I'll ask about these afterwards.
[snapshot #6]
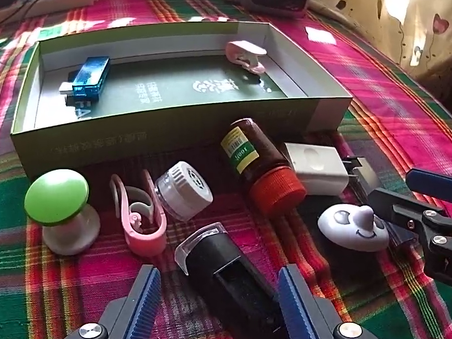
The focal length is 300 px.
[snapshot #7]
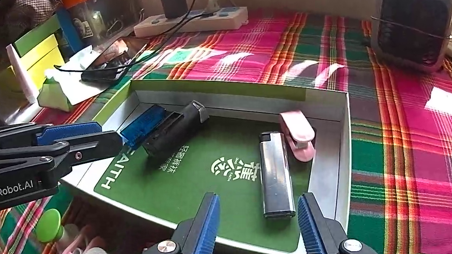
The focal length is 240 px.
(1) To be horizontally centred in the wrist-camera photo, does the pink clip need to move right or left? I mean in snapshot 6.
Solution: right
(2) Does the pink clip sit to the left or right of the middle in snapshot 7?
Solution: right
